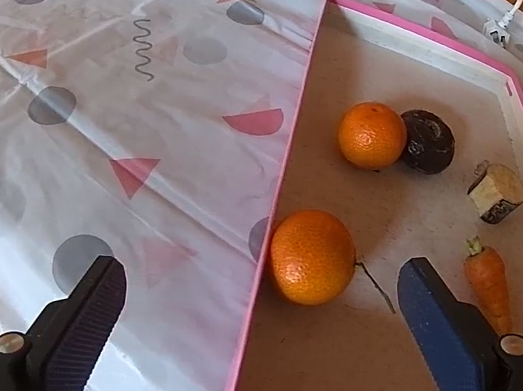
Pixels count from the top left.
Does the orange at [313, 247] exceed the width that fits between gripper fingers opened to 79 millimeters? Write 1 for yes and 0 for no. 0
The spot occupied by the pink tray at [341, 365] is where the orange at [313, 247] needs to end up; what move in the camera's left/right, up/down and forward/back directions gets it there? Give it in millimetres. 16 to the right, 57 down, 7 forward
